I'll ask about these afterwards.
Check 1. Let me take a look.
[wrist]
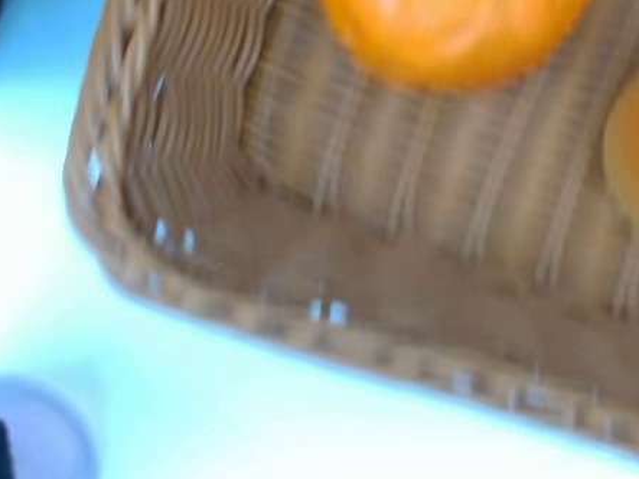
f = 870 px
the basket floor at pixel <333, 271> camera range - 10 inches
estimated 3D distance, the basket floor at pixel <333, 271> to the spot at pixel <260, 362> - 2 inches
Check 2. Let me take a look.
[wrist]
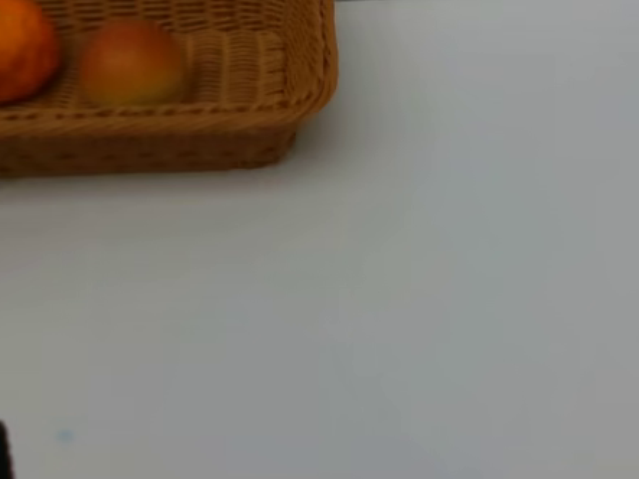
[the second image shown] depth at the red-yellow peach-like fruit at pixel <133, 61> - 20 inches
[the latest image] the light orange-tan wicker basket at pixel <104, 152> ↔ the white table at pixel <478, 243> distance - 9 inches
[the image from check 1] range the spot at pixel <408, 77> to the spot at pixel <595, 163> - 3 inches
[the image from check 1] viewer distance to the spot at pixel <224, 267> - 9 inches
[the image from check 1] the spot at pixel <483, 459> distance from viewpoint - 11 inches
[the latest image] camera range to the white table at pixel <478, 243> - 19 inches
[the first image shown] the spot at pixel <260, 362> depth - 11 inches
